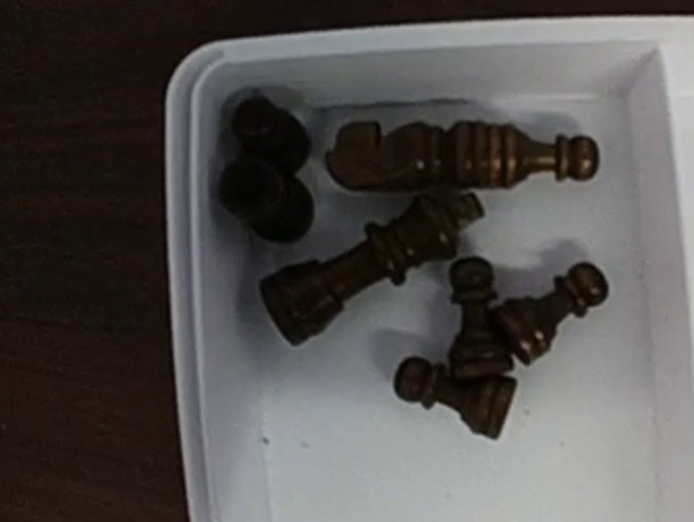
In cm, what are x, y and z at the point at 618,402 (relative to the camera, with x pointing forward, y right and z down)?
(16.1, 6.6, 3.6)

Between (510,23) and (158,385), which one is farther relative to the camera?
(158,385)

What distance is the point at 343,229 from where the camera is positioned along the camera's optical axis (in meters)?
0.173

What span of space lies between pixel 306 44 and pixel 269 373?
80mm

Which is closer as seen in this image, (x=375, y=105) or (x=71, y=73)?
(x=375, y=105)

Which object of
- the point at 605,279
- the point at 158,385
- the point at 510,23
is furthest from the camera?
the point at 158,385

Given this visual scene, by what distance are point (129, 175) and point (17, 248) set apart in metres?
0.042

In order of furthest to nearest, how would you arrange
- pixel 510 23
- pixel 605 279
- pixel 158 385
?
pixel 158 385 > pixel 605 279 > pixel 510 23

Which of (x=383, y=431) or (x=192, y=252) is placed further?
(x=383, y=431)

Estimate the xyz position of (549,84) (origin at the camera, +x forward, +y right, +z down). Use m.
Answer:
(0.155, 0.047, -0.041)

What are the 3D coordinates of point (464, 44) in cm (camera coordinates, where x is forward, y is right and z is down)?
(13.8, 2.4, -4.5)

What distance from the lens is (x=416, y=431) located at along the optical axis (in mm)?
167

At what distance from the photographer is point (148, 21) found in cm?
19.3

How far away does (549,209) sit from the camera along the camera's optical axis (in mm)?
167

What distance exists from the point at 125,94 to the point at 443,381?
0.390 ft

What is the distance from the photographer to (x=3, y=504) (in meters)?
0.187

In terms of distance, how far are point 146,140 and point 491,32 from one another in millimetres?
101

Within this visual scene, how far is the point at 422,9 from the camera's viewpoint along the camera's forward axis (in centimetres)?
18.1

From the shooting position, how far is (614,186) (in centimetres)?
16.4

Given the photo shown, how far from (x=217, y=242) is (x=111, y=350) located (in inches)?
2.23

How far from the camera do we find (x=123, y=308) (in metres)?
0.186

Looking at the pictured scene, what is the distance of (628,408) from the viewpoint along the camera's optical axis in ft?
0.527

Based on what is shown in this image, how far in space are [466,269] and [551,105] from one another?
4.5 centimetres
